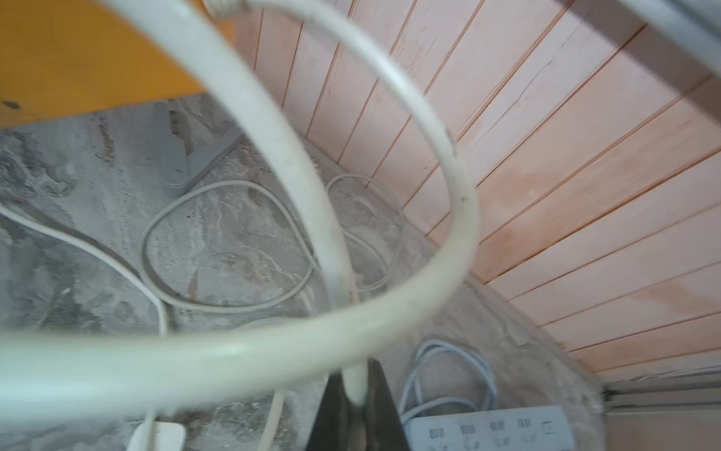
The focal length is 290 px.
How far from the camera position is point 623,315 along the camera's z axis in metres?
0.436

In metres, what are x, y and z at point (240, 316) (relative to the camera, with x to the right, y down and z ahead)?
(-0.143, 0.099, 0.344)

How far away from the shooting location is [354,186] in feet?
1.667

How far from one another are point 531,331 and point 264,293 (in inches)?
17.45

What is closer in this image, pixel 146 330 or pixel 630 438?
pixel 146 330

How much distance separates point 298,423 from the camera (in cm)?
31.7

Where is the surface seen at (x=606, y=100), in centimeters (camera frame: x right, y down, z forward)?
(27.1, -12.9, 31.5)

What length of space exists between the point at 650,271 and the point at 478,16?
0.379 m

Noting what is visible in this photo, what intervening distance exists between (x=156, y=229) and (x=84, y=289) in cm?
8.7

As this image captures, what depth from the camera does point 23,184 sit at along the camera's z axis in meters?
0.323

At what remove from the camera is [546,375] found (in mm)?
468

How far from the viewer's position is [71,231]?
320mm

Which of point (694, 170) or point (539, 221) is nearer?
point (694, 170)

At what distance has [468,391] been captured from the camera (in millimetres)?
404

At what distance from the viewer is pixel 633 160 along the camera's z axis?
13.08 inches

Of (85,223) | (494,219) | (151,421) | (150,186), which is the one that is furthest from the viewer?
(494,219)

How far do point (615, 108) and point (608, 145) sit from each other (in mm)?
40
